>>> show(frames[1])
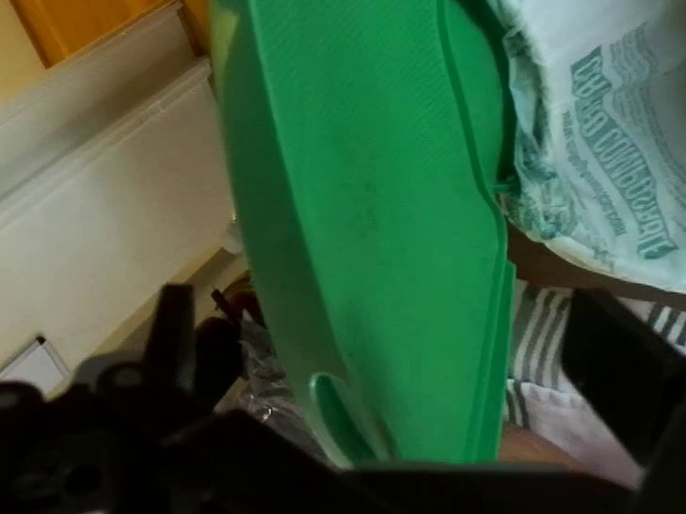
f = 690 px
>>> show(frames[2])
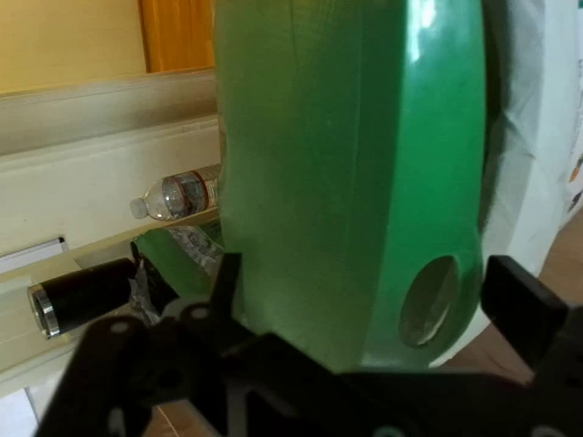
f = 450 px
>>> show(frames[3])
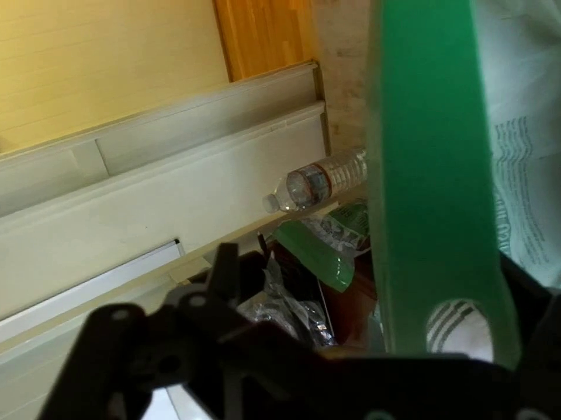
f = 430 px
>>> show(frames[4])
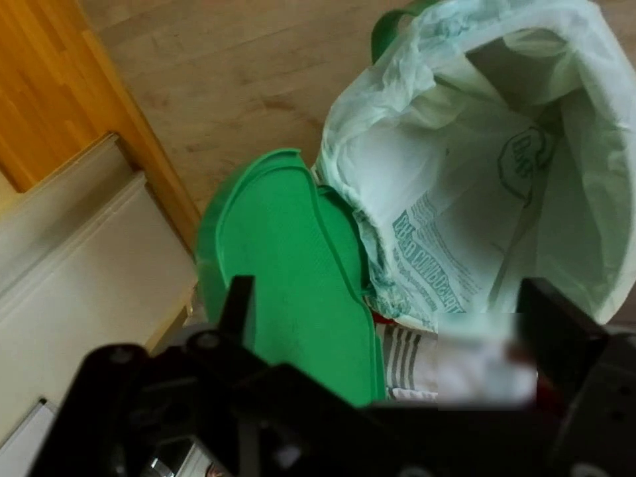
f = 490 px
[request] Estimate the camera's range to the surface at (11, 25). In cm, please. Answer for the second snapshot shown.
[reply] Depth: 235.7 cm.
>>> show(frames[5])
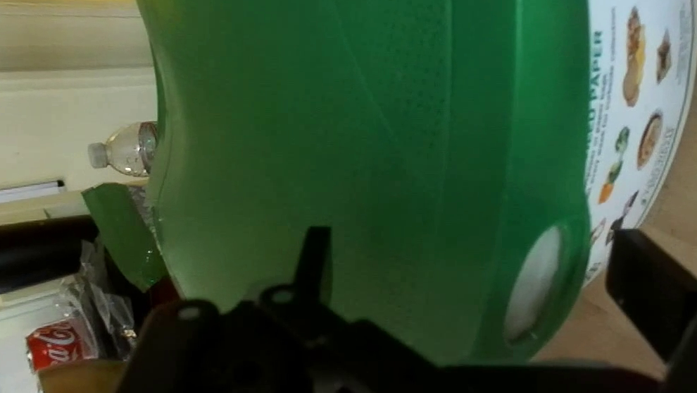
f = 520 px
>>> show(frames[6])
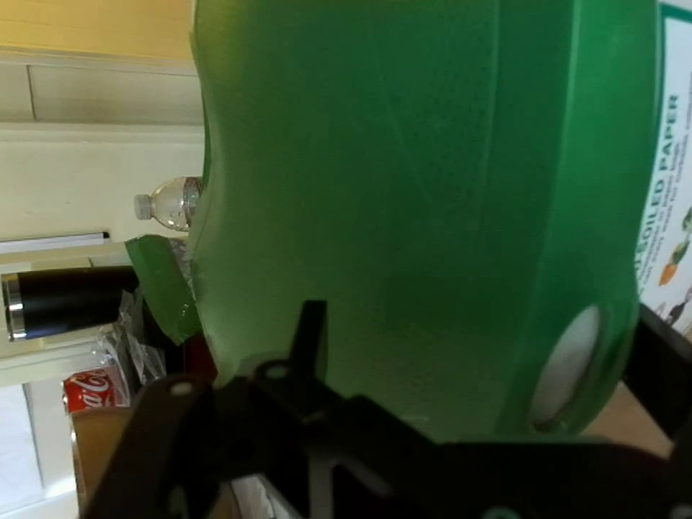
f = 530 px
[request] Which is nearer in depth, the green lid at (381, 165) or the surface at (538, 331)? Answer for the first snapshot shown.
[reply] Closer: the green lid at (381, 165)
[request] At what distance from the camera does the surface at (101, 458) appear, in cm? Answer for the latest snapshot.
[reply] Roughly 43.8 cm from the viewpoint.
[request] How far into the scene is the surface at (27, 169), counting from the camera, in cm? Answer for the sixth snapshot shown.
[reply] 168.1 cm from the camera.
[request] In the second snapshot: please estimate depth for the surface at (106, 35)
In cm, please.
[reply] About 269.9 cm from the camera.
